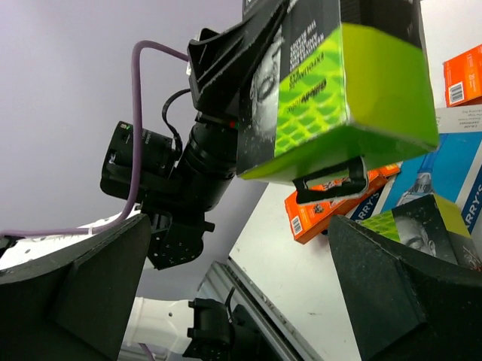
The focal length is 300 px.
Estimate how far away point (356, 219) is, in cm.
46.1
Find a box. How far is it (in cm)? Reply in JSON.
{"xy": [339, 93], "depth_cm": 10.9}
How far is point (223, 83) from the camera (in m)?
0.190
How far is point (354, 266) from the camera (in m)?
0.115
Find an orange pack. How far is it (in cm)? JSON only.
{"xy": [462, 71], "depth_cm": 43.0}
